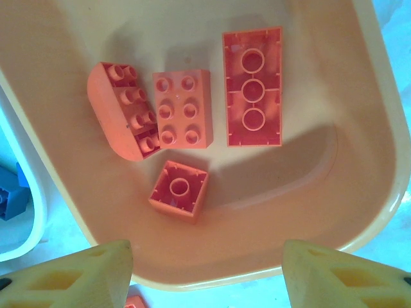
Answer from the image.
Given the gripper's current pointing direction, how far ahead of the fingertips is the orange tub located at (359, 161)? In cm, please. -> Roughly 4.6 centimetres
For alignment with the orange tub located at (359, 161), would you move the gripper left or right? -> Right
